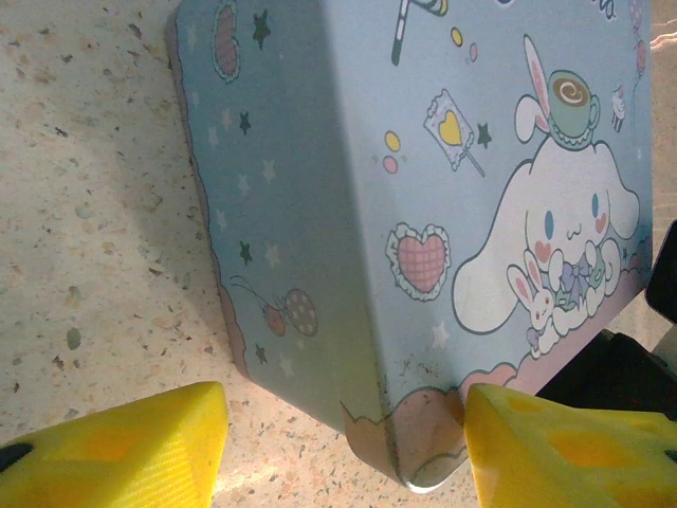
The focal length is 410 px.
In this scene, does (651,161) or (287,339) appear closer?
(287,339)

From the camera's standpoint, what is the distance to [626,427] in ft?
0.228

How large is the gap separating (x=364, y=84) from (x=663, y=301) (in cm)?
17.2

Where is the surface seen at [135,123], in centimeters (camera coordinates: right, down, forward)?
(-5.8, -3.7, 11.6)

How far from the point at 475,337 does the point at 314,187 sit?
50mm

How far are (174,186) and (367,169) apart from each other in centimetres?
7.5

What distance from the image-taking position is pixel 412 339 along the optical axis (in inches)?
3.15

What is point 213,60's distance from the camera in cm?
9.9

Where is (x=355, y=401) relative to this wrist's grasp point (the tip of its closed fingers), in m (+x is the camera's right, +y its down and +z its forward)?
(0.002, -0.004, -0.009)

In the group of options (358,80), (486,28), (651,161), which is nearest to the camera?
(358,80)

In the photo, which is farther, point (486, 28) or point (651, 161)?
point (651, 161)

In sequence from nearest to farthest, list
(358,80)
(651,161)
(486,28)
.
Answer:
1. (358,80)
2. (486,28)
3. (651,161)

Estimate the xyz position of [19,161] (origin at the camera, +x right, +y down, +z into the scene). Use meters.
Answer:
(-0.078, -0.023, 0.100)

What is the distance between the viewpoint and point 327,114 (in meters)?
0.071

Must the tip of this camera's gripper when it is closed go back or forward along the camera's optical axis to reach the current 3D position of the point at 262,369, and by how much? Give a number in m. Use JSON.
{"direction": "forward", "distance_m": 0.026}

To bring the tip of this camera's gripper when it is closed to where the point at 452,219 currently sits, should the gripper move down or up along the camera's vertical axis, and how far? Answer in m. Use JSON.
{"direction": "up", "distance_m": 0.041}

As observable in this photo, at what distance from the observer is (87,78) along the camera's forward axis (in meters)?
0.108

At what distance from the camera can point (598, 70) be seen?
0.420ft

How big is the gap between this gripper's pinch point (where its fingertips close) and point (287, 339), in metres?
0.021

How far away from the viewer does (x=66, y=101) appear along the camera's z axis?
106 millimetres

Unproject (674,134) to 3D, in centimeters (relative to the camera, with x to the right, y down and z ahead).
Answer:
(40.3, -14.2, 48.9)

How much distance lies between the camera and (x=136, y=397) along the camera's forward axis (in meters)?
0.118

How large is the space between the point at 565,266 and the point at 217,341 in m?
0.110

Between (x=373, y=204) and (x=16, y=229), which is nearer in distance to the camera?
(x=373, y=204)

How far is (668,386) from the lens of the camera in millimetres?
158

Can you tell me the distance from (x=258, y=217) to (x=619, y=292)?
0.135 m

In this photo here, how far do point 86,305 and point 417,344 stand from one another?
0.290 ft
